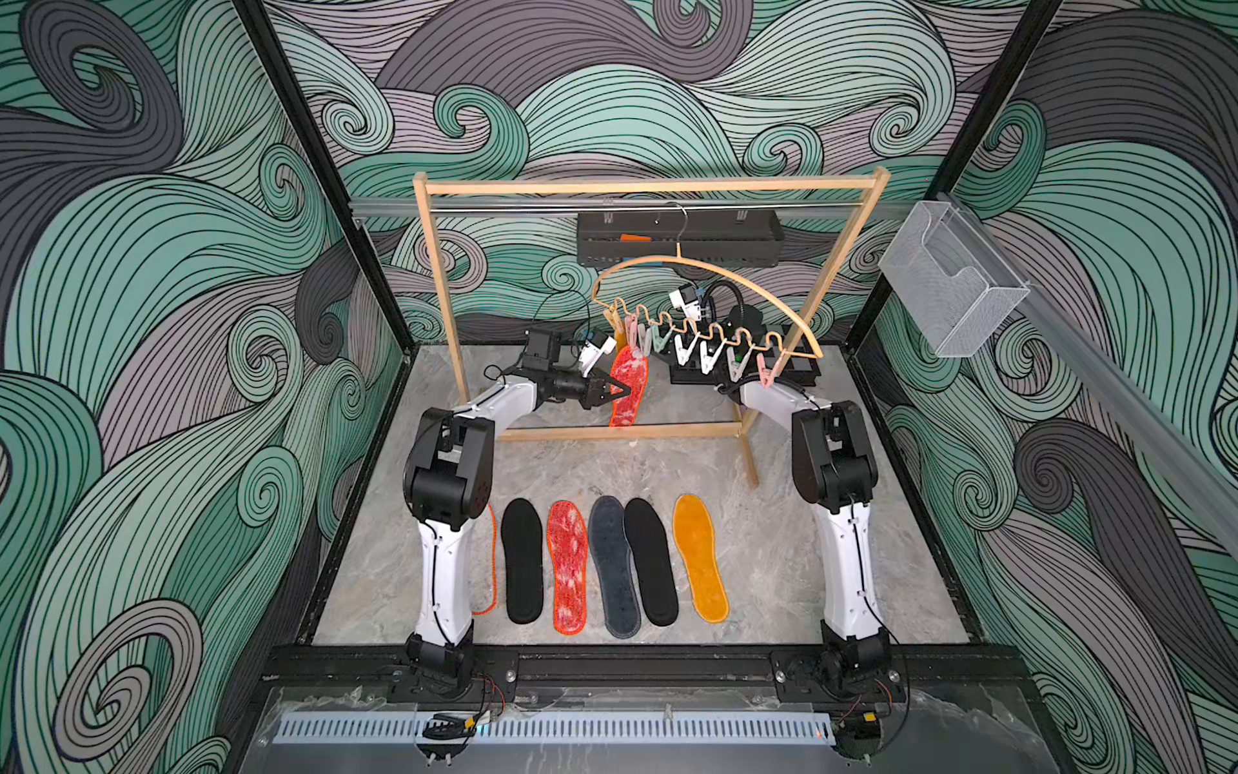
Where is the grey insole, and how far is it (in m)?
(610, 543), 0.890 m
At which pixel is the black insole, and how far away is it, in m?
(521, 520), 0.926 m
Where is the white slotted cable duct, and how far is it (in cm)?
(796, 724), 71.3 cm
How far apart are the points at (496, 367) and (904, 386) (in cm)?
91.6
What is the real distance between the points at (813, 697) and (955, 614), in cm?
31.4
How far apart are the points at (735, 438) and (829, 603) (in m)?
0.423
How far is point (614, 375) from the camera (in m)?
0.911
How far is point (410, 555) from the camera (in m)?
0.881
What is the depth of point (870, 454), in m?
0.628
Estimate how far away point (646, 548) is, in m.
0.878
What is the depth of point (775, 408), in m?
0.713
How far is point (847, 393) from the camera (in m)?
1.142
